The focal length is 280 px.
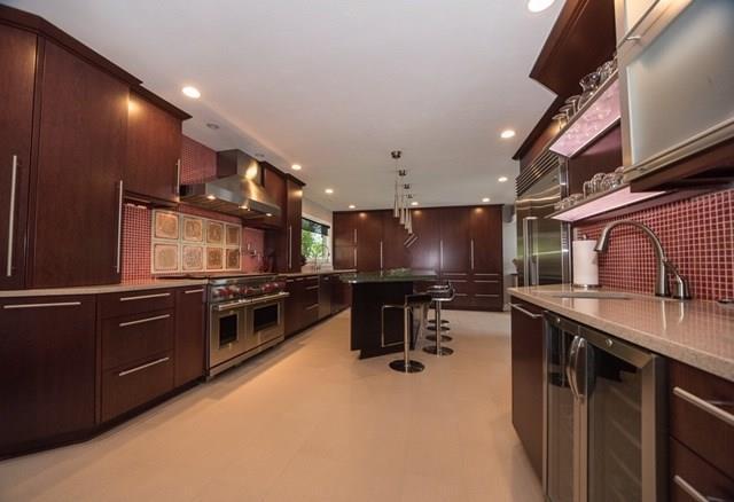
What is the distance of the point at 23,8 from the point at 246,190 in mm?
1926

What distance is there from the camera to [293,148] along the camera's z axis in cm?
337

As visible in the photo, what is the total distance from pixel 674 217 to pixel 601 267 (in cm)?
66

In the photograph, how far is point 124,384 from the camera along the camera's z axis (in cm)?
185

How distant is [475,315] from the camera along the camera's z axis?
5.85 metres

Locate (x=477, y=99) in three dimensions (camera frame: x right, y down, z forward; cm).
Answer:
(93, -128, 236)

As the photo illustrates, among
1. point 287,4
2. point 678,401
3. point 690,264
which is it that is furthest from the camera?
point 287,4

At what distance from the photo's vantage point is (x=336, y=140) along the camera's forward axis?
315 centimetres

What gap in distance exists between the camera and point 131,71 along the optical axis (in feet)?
6.74

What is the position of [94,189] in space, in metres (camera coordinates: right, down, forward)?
(-1.85, -0.42, 1.91)

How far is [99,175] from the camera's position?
194 centimetres

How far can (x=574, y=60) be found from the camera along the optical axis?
179cm

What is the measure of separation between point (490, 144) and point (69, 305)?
12.8 feet

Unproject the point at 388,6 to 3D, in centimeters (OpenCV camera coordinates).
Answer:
(11, -131, 150)

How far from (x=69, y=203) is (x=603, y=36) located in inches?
133

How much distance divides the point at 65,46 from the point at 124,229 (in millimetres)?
1347

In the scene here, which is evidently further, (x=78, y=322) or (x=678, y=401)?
(x=78, y=322)

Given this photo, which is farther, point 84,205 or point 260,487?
point 84,205

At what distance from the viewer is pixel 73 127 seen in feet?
5.94

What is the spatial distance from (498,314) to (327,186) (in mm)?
4430

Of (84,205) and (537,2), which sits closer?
(537,2)

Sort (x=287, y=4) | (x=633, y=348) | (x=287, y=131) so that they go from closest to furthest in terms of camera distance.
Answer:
(x=633, y=348) → (x=287, y=4) → (x=287, y=131)

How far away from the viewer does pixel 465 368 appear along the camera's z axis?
291 cm
